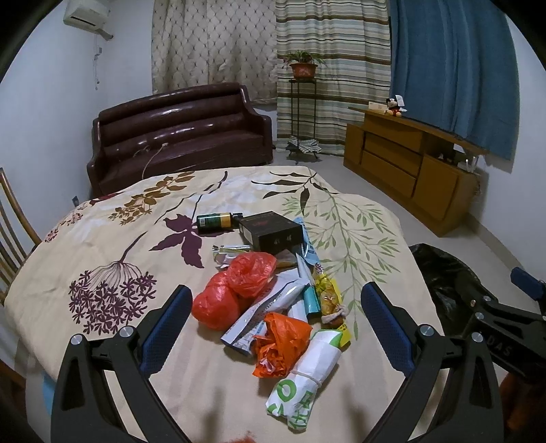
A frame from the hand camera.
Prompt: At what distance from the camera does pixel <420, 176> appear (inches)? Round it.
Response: 48 inches.

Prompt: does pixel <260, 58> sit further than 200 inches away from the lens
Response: No.

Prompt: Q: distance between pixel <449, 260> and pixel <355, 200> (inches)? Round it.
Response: 12 inches.

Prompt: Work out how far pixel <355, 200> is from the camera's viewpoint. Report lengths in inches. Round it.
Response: 15 inches.

